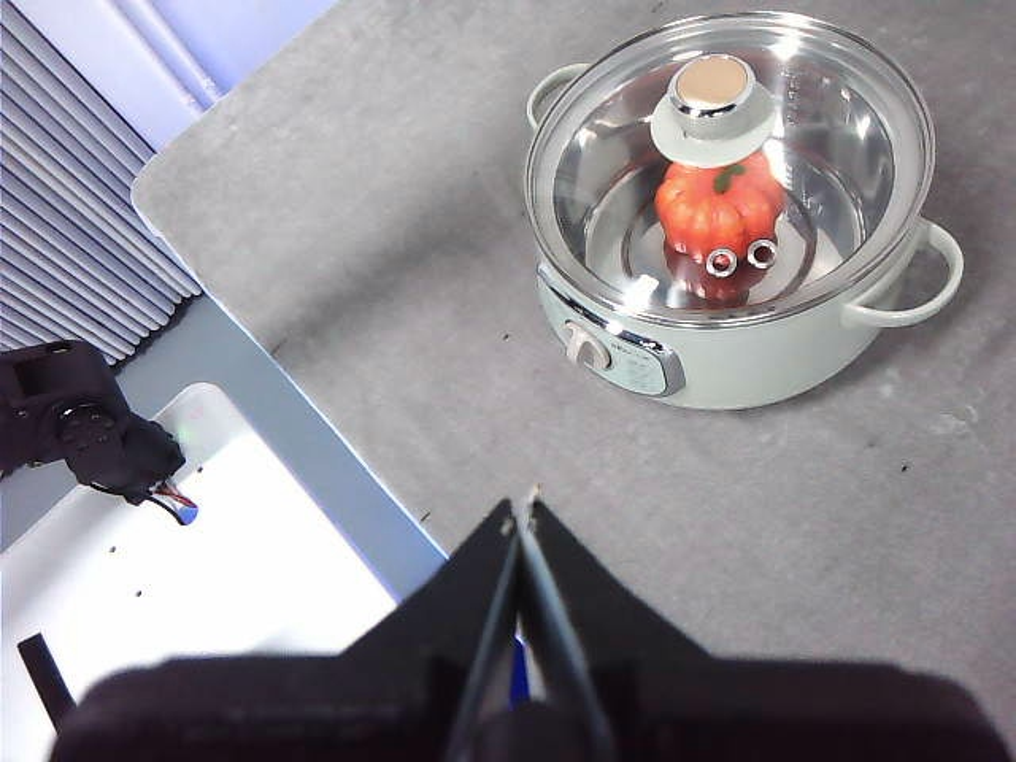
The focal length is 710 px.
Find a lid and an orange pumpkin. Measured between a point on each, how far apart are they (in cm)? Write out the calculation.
Lid: at (696, 127), depth: about 39.8 cm
Orange pumpkin: at (724, 207), depth: about 46.5 cm
Offset across the image: about 4.5 cm
Depth offset = 46.5 - 39.8 = 6.7 cm
Total distance = sqrt(offset across the image^2 + depth offset^2) = sqrt(4.5^2 + 6.7^2) = 8.1 cm
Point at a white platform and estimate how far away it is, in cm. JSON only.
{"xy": [259, 575], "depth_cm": 54.2}
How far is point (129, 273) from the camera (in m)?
1.557
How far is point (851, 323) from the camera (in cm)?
40.6
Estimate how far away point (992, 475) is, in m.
0.452
